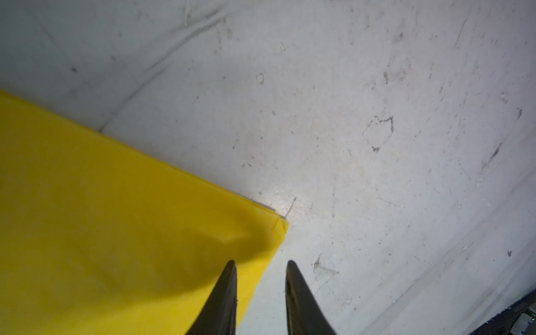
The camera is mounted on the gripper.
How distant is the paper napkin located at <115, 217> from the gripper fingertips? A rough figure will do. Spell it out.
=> Three inches
